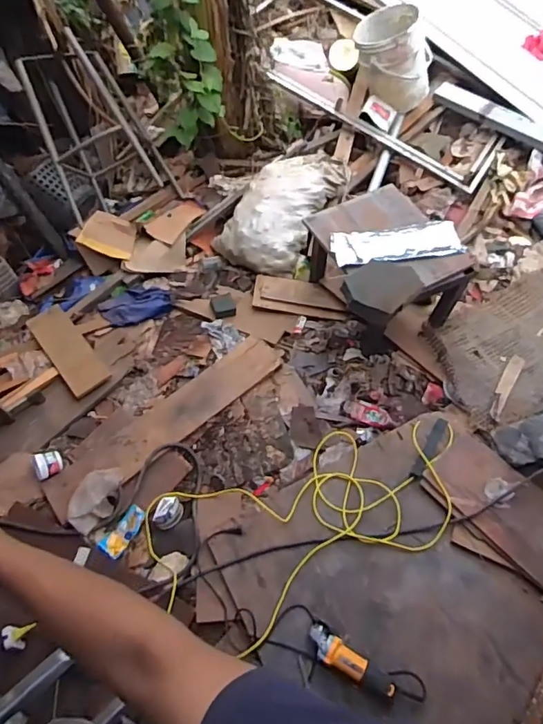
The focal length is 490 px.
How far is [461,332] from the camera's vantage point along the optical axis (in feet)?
6.58

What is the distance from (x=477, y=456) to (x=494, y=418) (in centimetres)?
18.7

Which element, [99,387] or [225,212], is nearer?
[99,387]

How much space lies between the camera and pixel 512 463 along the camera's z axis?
5.444 ft

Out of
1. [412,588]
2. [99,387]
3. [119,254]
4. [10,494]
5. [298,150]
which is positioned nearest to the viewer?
[412,588]

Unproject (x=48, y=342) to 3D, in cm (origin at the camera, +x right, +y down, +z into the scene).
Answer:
(-93.1, -8.2, 203.9)

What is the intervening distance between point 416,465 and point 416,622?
1.545 feet

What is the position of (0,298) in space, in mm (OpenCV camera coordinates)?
(-1183, -279, 2134)

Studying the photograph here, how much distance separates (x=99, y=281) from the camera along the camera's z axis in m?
2.21

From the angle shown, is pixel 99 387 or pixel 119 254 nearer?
pixel 99 387

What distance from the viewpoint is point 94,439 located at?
1.79 m

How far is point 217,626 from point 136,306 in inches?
51.80

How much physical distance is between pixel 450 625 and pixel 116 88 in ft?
8.47

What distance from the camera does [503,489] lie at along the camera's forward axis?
161.4cm

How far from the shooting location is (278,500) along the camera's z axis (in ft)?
5.34

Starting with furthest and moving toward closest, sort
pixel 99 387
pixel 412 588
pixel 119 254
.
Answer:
pixel 119 254
pixel 99 387
pixel 412 588

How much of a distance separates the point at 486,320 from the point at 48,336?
182.0 cm

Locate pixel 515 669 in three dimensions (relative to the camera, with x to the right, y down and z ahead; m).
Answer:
(0.680, 0.858, 1.367)

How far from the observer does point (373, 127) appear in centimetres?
246.9

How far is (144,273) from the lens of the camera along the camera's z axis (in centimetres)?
218.1

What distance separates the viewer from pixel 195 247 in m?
2.27

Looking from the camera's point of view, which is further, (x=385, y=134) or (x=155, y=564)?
(x=385, y=134)

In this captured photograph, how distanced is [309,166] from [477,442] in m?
1.38
